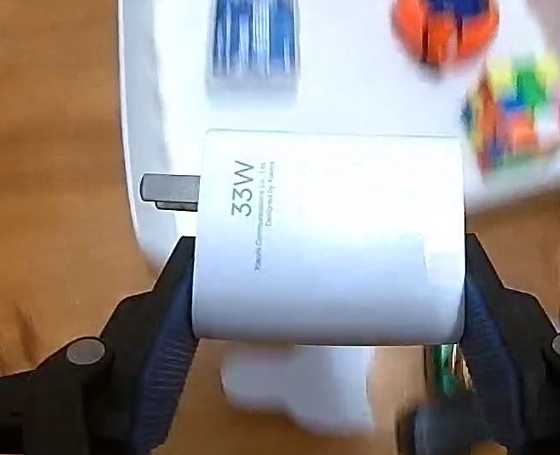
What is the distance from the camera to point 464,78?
0.341 meters

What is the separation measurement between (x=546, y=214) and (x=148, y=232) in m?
0.249

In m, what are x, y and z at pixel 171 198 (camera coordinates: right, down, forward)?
(-0.024, -0.006, 0.114)

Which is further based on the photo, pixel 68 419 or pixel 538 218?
pixel 538 218

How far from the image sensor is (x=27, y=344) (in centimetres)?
29.6

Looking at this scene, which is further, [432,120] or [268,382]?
[432,120]

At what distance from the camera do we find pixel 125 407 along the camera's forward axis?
0.257 ft

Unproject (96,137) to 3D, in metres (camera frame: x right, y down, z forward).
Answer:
(-0.122, -0.055, 0.329)

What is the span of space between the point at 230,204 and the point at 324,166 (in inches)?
0.77

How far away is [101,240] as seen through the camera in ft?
1.027

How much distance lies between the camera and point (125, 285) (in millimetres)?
306

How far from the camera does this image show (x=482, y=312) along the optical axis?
9.0cm

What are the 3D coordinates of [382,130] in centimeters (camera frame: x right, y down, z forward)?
(6.7, -6.2, 33.1)

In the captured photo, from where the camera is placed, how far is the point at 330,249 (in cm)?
10.0

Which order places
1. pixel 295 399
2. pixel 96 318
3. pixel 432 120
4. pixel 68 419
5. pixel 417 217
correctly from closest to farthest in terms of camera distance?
pixel 68 419 < pixel 417 217 < pixel 295 399 < pixel 96 318 < pixel 432 120

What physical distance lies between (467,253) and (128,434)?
0.237 ft

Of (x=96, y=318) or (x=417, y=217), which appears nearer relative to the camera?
(x=417, y=217)

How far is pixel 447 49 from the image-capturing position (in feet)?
1.027

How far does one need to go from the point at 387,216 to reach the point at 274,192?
22mm

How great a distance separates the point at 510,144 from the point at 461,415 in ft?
0.509

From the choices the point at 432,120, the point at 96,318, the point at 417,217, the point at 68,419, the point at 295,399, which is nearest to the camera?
the point at 68,419

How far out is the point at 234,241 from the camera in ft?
0.332

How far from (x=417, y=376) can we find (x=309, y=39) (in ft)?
0.767
